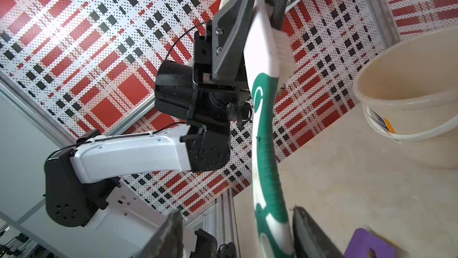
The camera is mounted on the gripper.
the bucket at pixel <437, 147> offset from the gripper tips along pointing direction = 21.1 centimetres
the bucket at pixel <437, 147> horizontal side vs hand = right
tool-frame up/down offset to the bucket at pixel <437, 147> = down 10.8 centimetres
